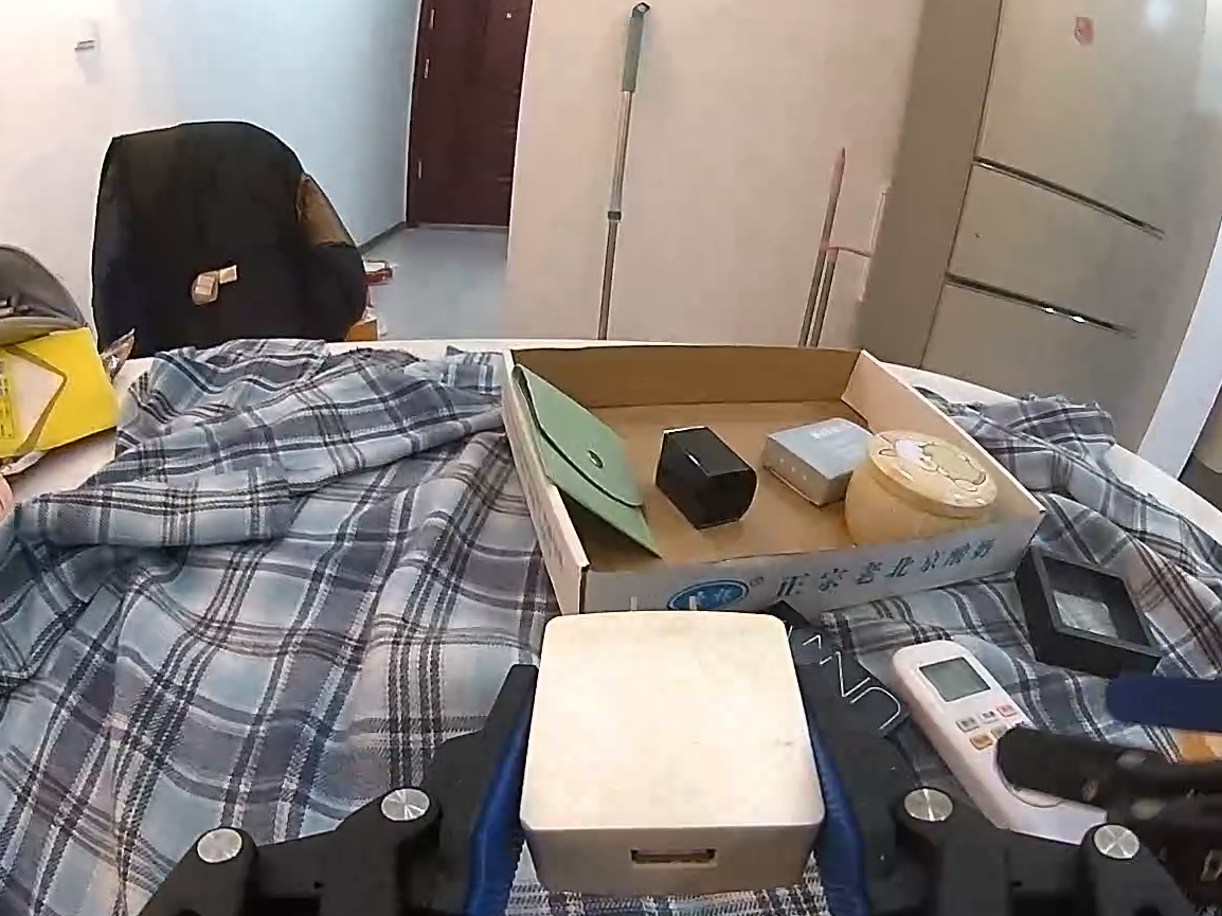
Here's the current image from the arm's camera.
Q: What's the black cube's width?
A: 4cm
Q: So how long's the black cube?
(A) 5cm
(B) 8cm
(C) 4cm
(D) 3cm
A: (A) 5cm
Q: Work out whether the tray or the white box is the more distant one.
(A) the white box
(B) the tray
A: (B) the tray
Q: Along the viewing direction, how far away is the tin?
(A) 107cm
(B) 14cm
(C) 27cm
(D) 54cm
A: (C) 27cm
